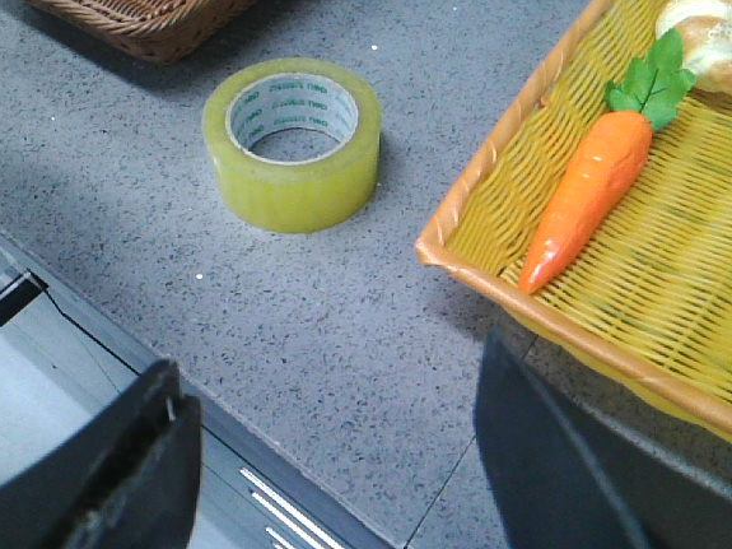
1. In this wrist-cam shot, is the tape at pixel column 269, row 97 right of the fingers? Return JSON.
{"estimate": false}
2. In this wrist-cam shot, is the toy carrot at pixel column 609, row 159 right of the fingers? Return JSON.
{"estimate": true}
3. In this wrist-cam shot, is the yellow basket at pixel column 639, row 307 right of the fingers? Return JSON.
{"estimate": true}
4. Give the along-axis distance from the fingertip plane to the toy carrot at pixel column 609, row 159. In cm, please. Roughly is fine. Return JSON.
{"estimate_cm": 26}
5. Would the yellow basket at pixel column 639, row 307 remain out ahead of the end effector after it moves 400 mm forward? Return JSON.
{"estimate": false}
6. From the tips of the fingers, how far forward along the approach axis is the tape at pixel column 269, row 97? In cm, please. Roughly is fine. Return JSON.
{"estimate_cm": 32}
